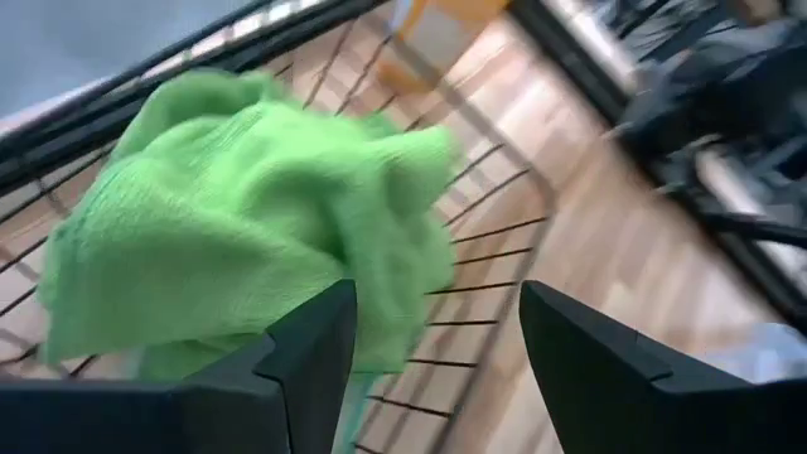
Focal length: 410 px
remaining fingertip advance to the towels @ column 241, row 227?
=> 34mm
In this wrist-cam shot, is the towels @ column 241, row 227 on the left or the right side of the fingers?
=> left
